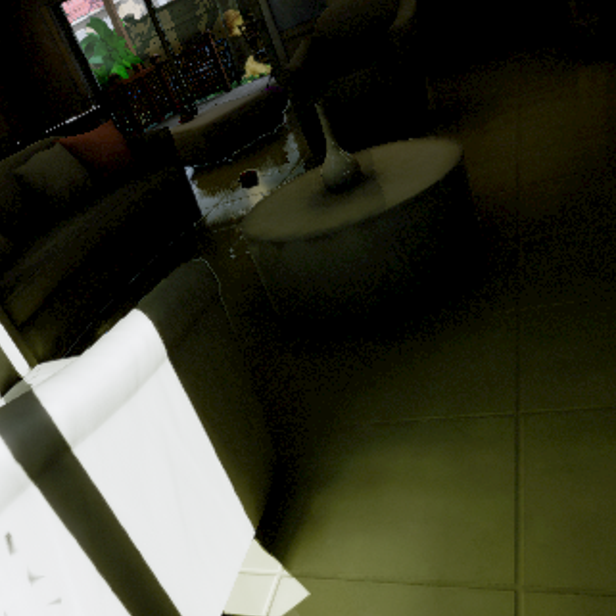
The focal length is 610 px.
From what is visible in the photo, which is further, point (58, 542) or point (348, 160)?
point (348, 160)

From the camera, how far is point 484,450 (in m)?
1.52

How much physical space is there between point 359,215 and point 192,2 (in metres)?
16.1

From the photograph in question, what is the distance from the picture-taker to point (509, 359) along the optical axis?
1.79 meters

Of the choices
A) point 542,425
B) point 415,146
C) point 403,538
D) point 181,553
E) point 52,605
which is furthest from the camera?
point 415,146

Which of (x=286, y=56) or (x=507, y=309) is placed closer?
(x=507, y=309)

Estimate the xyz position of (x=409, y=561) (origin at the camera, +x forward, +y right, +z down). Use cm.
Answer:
(130, 21, 53)

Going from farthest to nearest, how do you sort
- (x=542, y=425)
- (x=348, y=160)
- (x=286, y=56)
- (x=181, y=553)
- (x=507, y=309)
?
(x=286, y=56)
(x=348, y=160)
(x=507, y=309)
(x=542, y=425)
(x=181, y=553)

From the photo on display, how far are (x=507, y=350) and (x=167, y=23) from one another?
55.7 feet

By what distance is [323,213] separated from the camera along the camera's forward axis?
228 cm

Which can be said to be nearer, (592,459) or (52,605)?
(52,605)

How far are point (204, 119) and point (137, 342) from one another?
5040 millimetres

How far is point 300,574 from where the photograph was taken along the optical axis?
53.1 inches

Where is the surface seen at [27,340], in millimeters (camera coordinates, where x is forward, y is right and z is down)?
(2540, -1225, 145)

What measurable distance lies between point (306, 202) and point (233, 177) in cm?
268

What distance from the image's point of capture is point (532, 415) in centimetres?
157

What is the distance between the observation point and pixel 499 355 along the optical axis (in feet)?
5.97

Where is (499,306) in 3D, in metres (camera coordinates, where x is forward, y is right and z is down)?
(2.05, 0.60, 0.00)

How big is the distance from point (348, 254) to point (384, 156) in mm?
694

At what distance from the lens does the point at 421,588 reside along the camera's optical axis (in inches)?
48.7

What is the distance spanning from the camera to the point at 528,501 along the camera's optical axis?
53.0 inches

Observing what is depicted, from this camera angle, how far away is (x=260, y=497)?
1.45 meters

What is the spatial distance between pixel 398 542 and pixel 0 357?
1.13m
